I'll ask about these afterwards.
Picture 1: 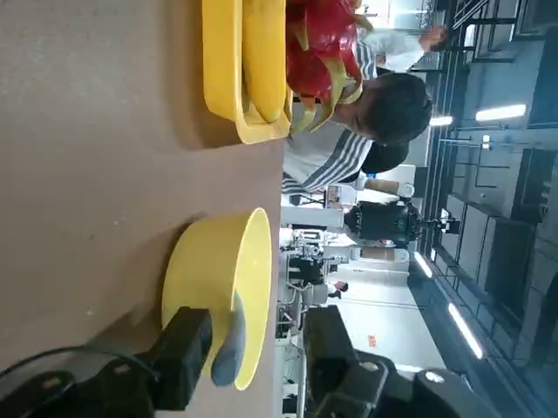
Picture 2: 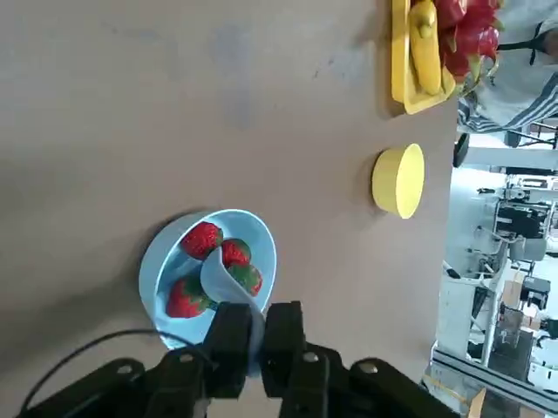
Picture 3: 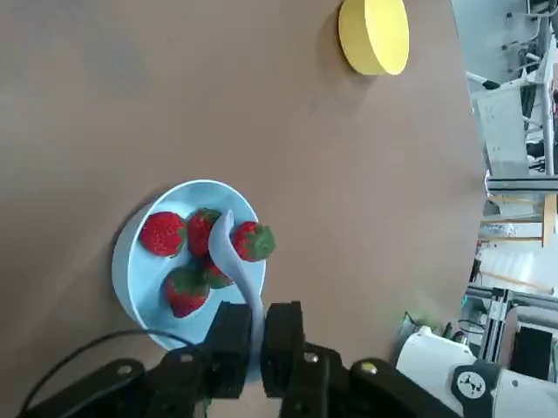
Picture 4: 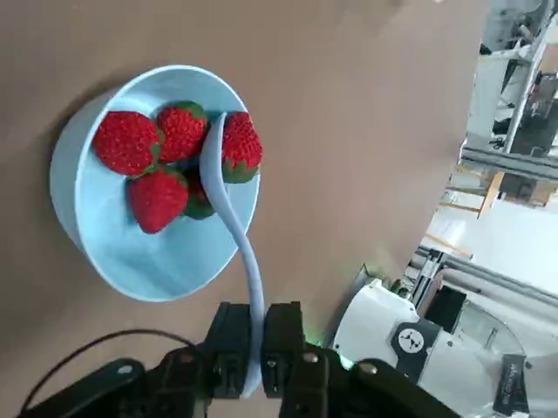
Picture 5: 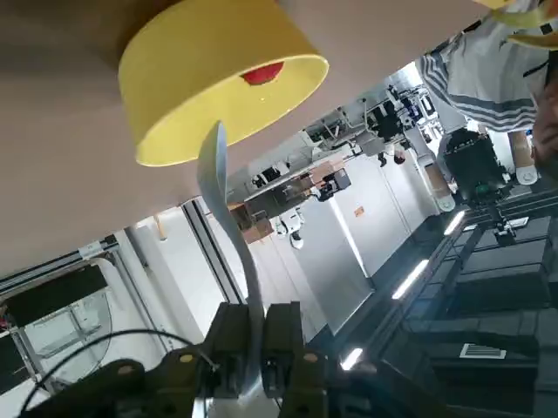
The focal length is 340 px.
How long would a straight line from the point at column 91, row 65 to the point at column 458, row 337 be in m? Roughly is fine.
5.1 meters
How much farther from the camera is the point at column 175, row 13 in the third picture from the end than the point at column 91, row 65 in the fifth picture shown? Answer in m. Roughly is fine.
0.1 meters
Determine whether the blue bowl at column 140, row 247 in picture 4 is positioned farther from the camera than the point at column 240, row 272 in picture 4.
no
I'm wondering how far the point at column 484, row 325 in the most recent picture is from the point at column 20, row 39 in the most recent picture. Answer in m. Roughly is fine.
5.1 meters
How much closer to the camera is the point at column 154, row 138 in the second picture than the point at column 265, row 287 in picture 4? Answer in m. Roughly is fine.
0.1 meters
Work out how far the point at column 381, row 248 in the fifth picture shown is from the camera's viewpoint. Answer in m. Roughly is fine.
7.1 meters
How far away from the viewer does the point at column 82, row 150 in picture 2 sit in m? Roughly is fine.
0.2 meters
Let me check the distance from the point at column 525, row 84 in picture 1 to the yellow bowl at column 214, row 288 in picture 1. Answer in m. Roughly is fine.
6.0 meters
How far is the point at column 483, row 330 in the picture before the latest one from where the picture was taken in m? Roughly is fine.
1.6 meters
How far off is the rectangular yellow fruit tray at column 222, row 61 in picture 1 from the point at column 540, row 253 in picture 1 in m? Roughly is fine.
5.0 meters
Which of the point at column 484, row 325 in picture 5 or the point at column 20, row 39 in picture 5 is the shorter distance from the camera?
the point at column 20, row 39 in picture 5
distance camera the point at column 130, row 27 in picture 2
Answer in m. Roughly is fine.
0.2 meters
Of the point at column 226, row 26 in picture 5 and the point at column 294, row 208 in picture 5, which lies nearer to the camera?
the point at column 226, row 26 in picture 5
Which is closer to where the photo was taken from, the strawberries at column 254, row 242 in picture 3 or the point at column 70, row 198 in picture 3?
the point at column 70, row 198 in picture 3
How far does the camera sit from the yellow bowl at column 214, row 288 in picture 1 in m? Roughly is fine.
0.2 meters
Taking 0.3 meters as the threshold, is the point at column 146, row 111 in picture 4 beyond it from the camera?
no
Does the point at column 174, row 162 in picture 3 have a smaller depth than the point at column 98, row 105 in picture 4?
no
